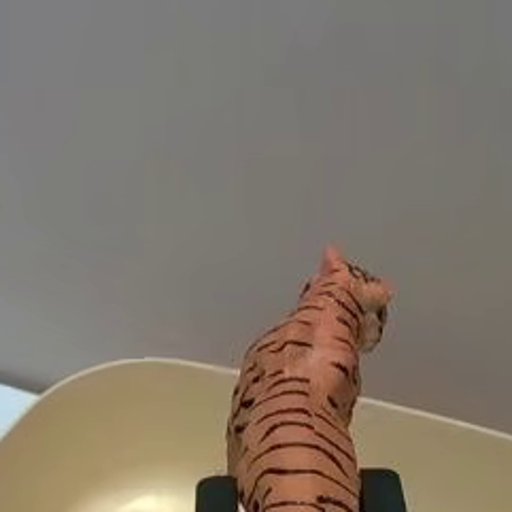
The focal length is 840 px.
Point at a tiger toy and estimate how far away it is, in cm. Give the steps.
Pixel: (292, 453)
Opposite edges: (228, 455), (355, 464)
Apparent size = √((355 - 228)² + (464 - 455)²) = 127 px
Physical size ≈ 2.6 cm
Depth = focal length · physical size / apparent size = 840 · 2.6 / 127 = 17.2 cm
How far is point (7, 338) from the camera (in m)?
0.467
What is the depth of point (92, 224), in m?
0.390
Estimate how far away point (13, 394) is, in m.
0.488
